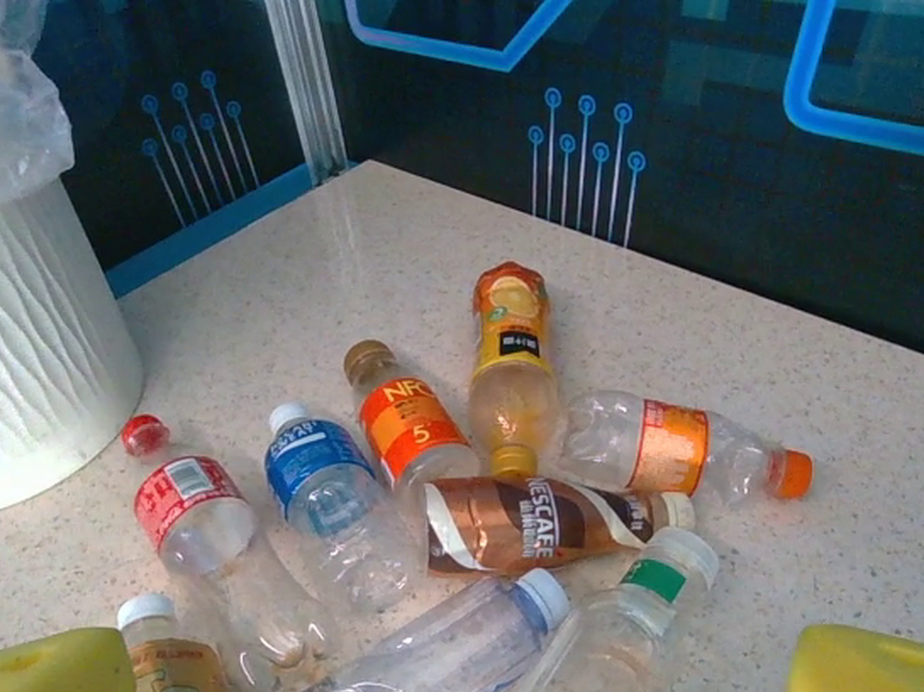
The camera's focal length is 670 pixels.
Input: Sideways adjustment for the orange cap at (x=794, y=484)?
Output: 213 millimeters to the right, roughly.
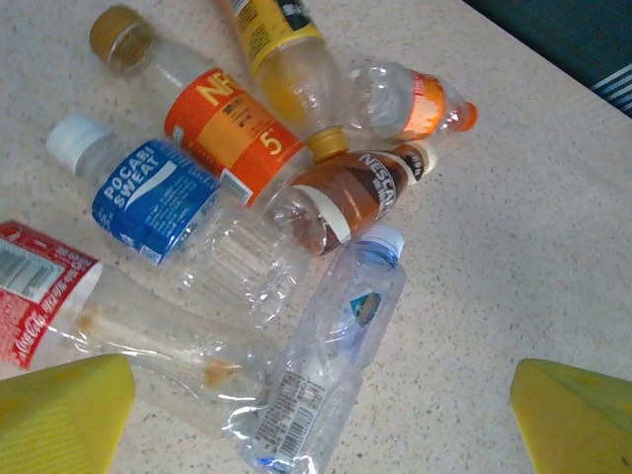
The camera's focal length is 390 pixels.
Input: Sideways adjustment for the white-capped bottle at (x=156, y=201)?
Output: 87 millimeters to the left, roughly.
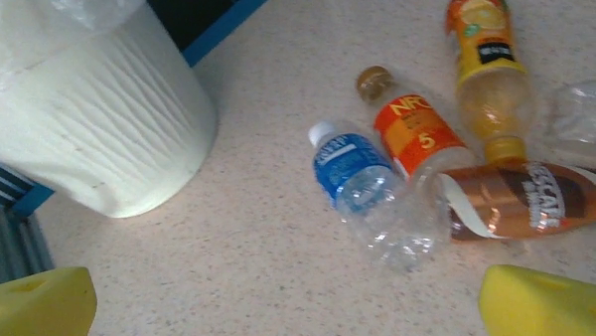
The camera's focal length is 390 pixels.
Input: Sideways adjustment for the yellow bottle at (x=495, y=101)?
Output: 180 millimeters to the right, roughly.
